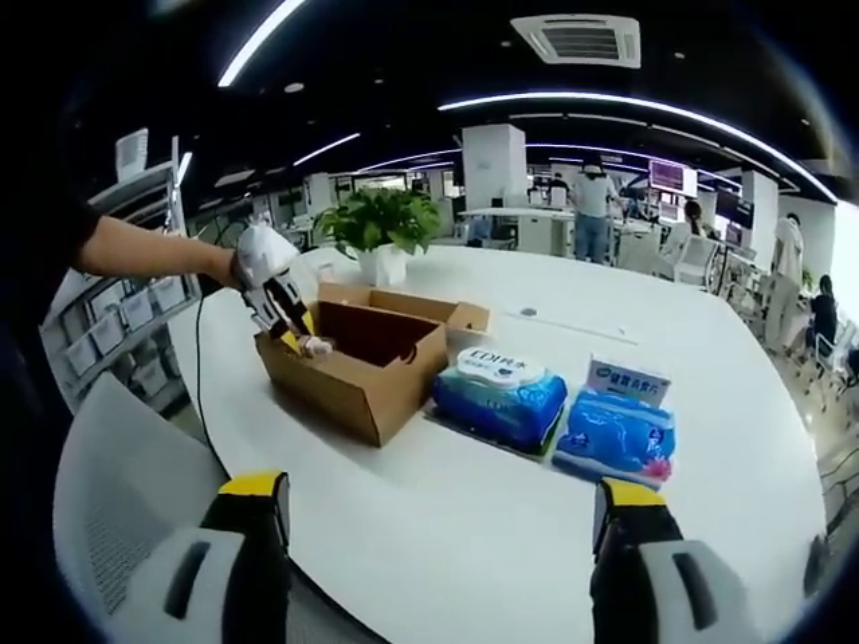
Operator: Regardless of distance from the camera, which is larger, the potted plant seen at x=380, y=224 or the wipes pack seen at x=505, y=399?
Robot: the potted plant
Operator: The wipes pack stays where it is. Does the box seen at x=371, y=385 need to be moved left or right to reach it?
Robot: right
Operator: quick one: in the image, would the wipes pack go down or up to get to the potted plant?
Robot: up
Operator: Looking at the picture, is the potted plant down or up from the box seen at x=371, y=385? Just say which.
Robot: up
